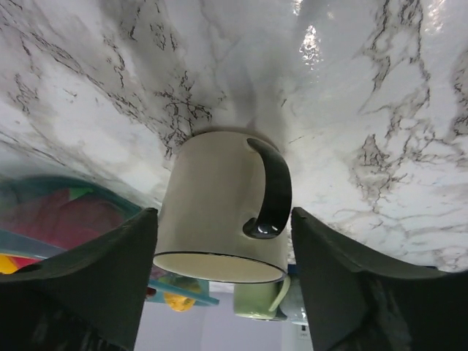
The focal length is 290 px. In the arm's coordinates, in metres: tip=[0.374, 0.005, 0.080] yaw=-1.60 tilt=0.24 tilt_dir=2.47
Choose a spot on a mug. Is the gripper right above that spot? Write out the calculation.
Mug: at (227, 208)
Going straight down, the gripper lands at: (240, 115)
Offset right in the picture ≈ 0.000 m
Offset up in the picture ≈ -0.008 m
Picture right, in the arm's axes = (cos(yaw), sin(yaw)) = (cos(-1.60), sin(-1.60)) = (-0.029, -1.000)
Picture up, in the arm's axes = (-sin(yaw), cos(yaw)) = (1.000, -0.029)
Move = offset right × picture right + offset up × picture up = 0.000 × (-0.029, -1.000) + (-0.008) × (1.000, -0.029) = (-0.008, 0.000) m
Target = tip + move = (0.374, 0.005) + (-0.008, 0.000) = (0.366, 0.005) m
Length of the move = √((-0.008)² + 0.000²) = 0.008 m
Lined up (within 0.02 m)? 0.008 < 0.02, so yes
